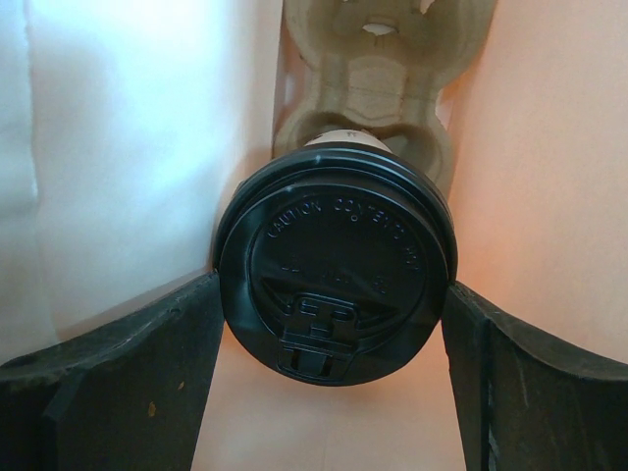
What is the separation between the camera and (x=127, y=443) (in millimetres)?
87

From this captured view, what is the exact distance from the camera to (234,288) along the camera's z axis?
136mm

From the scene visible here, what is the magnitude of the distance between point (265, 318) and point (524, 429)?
84mm

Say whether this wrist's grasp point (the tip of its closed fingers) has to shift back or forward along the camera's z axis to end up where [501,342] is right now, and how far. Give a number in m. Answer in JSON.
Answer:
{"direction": "back", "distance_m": 0.064}

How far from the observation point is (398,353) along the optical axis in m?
0.136

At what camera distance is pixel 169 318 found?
0.348ft

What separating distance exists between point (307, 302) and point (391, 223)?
0.038 m

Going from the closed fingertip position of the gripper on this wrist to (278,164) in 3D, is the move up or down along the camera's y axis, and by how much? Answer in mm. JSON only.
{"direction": "up", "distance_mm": 38}

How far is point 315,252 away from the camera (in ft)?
0.420

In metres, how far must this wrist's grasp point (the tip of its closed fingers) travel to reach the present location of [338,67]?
0.109

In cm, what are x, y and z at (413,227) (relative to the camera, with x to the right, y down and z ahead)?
(2.9, -0.2, 11.9)

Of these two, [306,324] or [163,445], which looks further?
[306,324]

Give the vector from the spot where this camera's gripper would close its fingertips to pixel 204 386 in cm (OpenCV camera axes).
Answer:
(-4.0, 2.8, -1.9)

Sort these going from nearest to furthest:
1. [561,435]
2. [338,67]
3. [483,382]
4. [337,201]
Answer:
[561,435] < [483,382] < [337,201] < [338,67]

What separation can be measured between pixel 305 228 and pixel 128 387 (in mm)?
61

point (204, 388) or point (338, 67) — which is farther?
point (338, 67)

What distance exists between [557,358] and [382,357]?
0.071 meters

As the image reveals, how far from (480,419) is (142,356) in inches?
3.09

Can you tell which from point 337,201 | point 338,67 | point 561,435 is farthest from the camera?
point 338,67

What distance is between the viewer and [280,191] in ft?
0.392

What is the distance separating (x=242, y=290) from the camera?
13.5 cm

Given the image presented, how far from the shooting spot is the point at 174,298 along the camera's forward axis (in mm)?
120

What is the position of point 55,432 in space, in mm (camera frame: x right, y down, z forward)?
(-39, 30, 67)

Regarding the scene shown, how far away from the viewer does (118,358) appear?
84 mm

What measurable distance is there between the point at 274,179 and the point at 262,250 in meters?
0.022

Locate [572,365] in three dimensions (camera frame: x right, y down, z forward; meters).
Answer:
(0.043, 0.022, 0.067)
